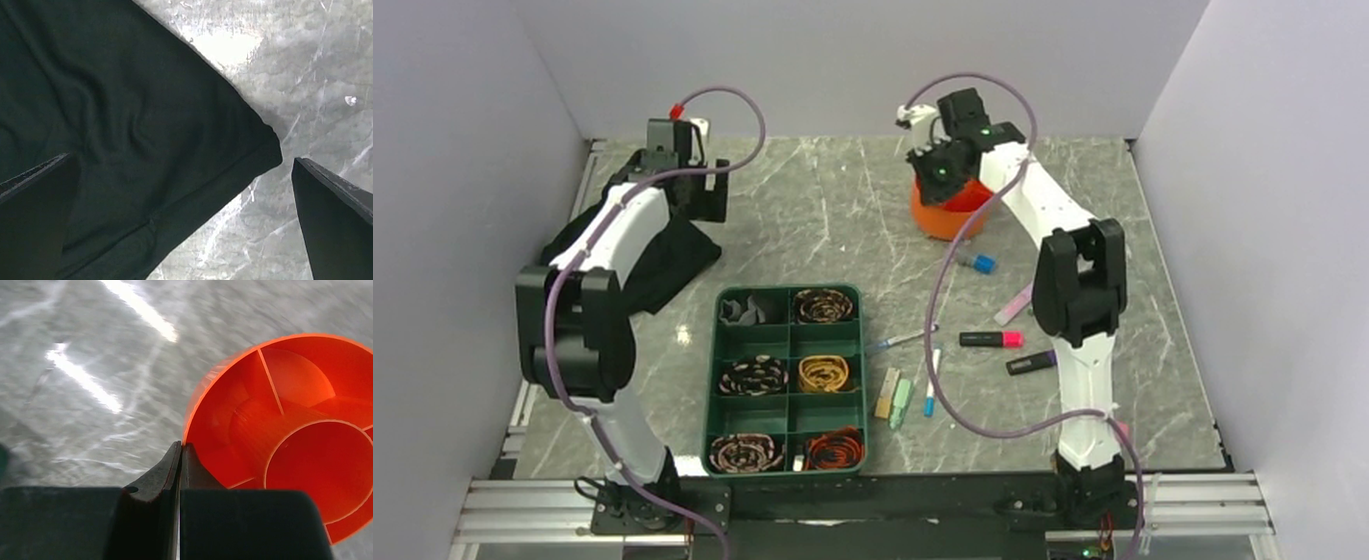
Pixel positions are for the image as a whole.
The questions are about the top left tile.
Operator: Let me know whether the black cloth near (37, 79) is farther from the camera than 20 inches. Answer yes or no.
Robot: No.
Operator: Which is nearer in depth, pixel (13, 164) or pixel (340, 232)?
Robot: Pixel (340, 232).
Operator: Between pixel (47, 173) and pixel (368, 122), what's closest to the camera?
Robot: Pixel (47, 173).
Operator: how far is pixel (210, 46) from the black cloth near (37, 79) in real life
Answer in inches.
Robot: 4.7 inches.
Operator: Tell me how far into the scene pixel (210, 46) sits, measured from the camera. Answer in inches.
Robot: 9.9 inches.
